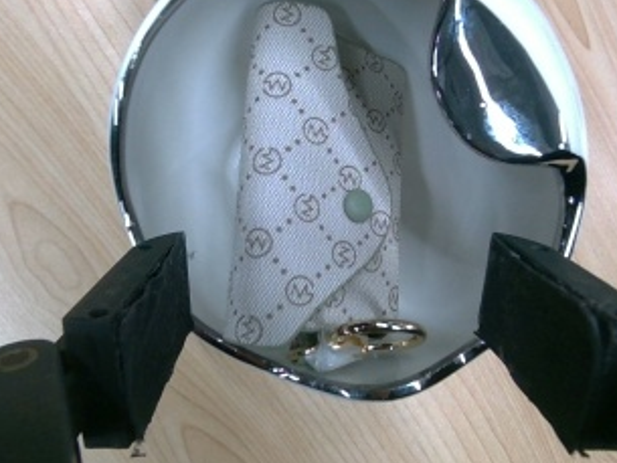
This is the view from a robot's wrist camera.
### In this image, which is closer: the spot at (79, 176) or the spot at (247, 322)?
The spot at (247, 322)

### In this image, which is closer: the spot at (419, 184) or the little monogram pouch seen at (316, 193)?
The little monogram pouch seen at (316, 193)

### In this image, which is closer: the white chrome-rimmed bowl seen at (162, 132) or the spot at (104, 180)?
The white chrome-rimmed bowl seen at (162, 132)

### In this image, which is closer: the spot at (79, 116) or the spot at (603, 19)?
The spot at (79, 116)

